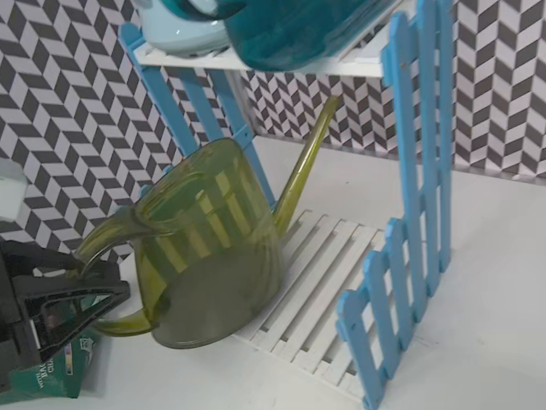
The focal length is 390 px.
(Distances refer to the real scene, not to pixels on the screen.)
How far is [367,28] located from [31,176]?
0.545 meters

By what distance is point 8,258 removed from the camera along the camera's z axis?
12.25 inches

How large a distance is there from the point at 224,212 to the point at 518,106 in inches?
15.59

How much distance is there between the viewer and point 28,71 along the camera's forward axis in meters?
0.608

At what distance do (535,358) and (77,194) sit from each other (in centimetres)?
68.4

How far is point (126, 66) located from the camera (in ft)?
2.341

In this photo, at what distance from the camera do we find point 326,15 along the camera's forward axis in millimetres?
262

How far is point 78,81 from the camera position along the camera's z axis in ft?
2.157

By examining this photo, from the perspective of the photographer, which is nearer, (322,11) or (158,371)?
(322,11)

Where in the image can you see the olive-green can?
(212, 241)

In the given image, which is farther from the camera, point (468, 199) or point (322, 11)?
point (468, 199)

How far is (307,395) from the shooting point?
38.3 cm

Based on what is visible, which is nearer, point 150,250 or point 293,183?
point 150,250

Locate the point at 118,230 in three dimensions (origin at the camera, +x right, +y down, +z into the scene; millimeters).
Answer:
(-135, 25, 361)

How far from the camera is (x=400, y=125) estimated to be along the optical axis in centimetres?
26.8

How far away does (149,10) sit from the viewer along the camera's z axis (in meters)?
0.315

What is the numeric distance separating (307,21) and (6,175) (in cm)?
20.9

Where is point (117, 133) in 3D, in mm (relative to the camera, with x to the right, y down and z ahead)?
(-260, -107, 717)
